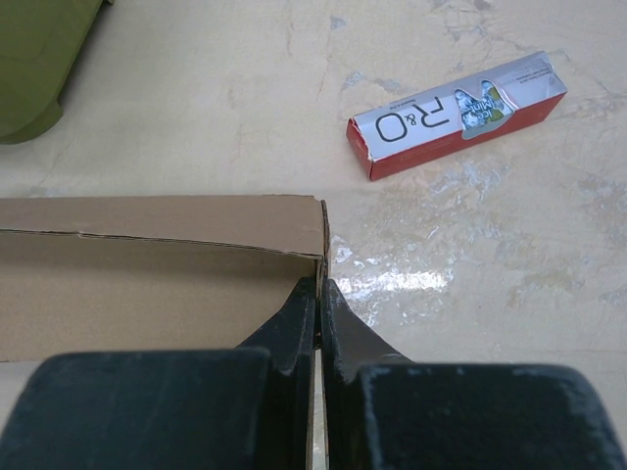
pixel of the box: 146,285
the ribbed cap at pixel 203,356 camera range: No ribbed cap in view
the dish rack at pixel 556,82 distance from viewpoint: Dish rack not visible
